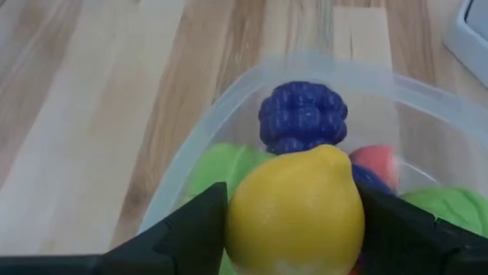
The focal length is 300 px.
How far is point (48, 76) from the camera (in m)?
0.24
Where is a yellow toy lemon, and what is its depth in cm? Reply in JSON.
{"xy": [295, 211], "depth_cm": 8.2}
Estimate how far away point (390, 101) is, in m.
0.21
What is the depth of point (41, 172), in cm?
20.0
